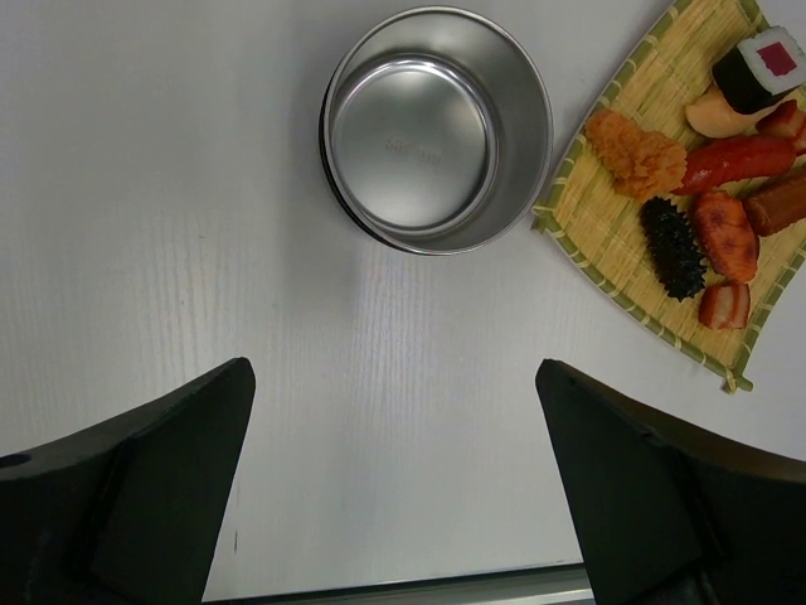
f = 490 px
1. Can you tell whether the food at (645, 163) is broader than 0.02 metres?
(a) Yes
(b) No
(a)
2. Say the depth of the red sausage at (737, 158).
(a) 0.547 metres
(b) 0.321 metres
(b)
3. From where this photo was taken, how far away is the food at (645, 163)?
(a) 0.298 metres
(b) 0.733 metres
(c) 0.467 metres
(a)
4. How far off is the food at (645, 163) from the sushi roll at (762, 68)?
(a) 0.584 metres
(b) 0.096 metres
(c) 0.175 metres
(d) 0.319 metres
(b)
5. What's the physical length of the food at (645, 163)?
(a) 0.063 metres
(b) 0.036 metres
(a)
